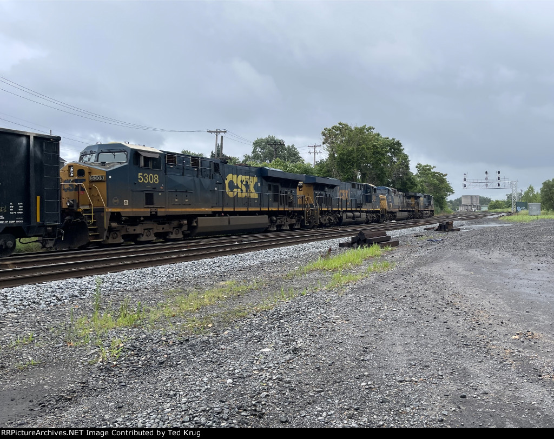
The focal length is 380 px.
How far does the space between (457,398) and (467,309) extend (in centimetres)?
305

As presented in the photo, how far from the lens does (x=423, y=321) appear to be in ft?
17.1

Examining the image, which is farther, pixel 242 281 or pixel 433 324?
pixel 242 281

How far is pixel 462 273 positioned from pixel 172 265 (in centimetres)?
738

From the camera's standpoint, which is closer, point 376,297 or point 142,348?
point 142,348

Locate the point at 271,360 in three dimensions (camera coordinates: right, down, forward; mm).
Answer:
(-53, 1467, 3971)

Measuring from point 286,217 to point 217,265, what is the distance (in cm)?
1348

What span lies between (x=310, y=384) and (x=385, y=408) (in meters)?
0.71

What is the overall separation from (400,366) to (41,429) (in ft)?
10.3

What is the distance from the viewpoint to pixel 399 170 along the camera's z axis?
63750 mm

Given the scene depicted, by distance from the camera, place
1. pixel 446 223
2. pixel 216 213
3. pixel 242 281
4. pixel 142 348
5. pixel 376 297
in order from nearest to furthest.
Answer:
pixel 142 348 → pixel 376 297 → pixel 242 281 → pixel 216 213 → pixel 446 223

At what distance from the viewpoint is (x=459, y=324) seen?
200 inches

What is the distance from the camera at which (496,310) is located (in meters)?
5.82

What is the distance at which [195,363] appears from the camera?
4141mm

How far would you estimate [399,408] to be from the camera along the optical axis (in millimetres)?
2984

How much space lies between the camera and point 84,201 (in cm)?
1299

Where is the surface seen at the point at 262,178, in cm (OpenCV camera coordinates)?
(-82, -236, 2184)

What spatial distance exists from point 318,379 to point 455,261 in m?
9.13

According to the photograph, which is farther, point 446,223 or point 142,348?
point 446,223

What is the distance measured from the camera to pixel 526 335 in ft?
15.3

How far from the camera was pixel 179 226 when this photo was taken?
16422mm

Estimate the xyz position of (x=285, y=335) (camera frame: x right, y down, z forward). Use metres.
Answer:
(0.10, 1.43, 4.72)

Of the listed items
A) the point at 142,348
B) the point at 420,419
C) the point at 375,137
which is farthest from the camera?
the point at 375,137
